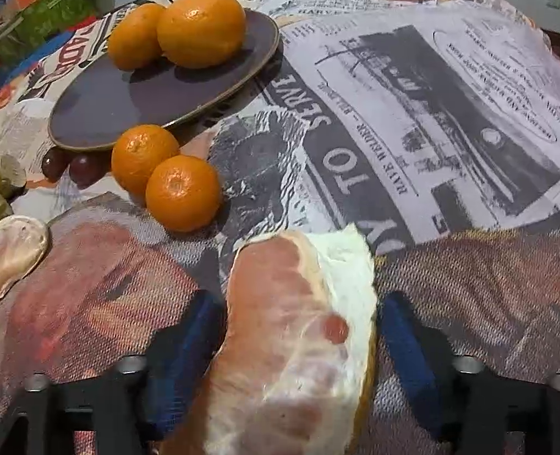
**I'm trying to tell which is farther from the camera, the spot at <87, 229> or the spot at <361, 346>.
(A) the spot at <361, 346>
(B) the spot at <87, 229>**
B

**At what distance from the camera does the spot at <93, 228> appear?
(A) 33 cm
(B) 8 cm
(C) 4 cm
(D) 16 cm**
D

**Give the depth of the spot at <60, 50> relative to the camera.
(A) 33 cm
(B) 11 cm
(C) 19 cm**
A

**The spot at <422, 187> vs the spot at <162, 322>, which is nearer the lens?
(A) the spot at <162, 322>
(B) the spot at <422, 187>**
A

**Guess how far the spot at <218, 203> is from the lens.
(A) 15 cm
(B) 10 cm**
A

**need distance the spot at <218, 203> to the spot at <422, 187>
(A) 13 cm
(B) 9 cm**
B

